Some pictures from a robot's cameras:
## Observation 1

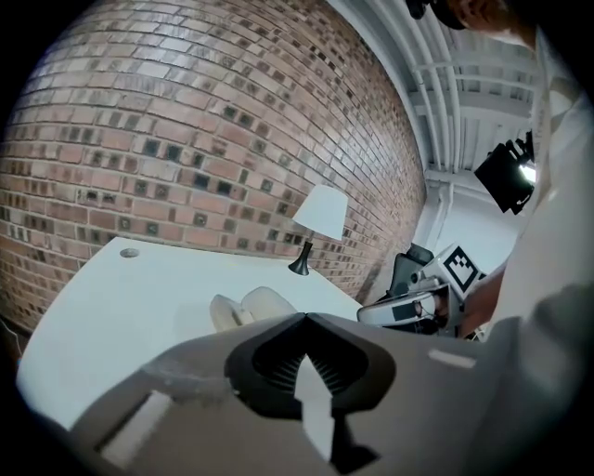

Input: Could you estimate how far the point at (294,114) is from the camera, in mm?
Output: Close to 450 mm.
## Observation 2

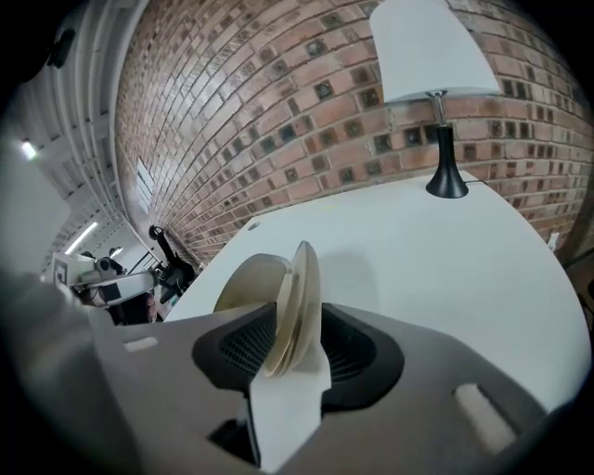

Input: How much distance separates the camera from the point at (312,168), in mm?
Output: Maybe 405 mm.
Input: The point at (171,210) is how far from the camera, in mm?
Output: 971 mm or so.
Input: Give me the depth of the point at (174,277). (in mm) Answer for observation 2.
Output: Roughly 1319 mm.
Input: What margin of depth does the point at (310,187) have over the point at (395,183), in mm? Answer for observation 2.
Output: The point at (310,187) sits 120 mm further back.
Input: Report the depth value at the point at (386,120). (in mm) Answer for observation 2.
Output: Maybe 250 mm.
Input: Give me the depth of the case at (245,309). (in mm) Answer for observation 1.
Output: 257 mm, roughly.
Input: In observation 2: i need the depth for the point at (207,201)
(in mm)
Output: I'd say 698 mm.
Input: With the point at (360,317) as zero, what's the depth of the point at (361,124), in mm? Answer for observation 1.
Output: Something like 484 mm.
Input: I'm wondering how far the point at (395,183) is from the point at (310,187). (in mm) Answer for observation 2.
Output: roughly 256 mm
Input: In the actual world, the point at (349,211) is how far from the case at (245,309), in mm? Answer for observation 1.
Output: My estimate is 784 mm.
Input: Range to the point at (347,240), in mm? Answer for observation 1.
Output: Around 927 mm.
